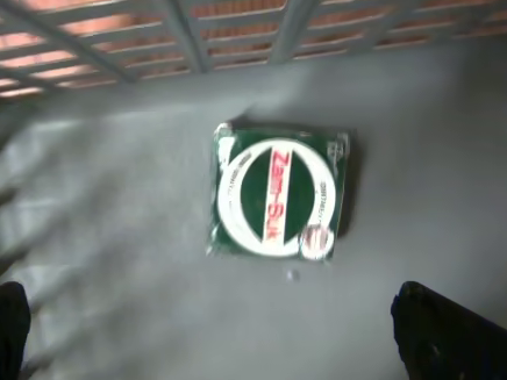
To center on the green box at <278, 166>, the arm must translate right.
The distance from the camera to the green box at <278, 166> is 17.6 cm.
